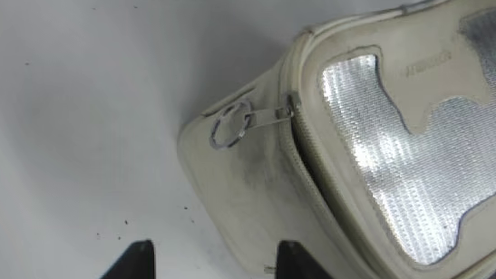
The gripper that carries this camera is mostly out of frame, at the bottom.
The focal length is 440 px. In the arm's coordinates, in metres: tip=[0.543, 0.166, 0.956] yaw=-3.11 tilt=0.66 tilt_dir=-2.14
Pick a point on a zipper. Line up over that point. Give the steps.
Zipper: at (301, 136)
Going straight down, the gripper lands at: (89, 242)
Gap right in the image ≈ 0.069 m
Gap up in the image ≈ 0.053 m
Image right, in the arm's axes = (cos(yaw), sin(yaw)) = (cos(-3.11), sin(-3.11)) = (-1.000, -0.032)
Image up, in the arm's axes = (-sin(yaw), cos(yaw)) = (0.032, -1.000)
Move = gap right * image right + gap up * image up = 0.069 * (-1.000, -0.032) + 0.053 * (0.032, -1.000) = (-0.067, -0.055) m
Target = tip + move = (0.543, 0.166) + (-0.067, -0.055) = (0.476, 0.111) m
Length of the move = sqrt((-0.067)^2 + (-0.055)^2) = 0.087 m
Lined up already (within 0.02 m)? 0.087 >= 0.02, so no
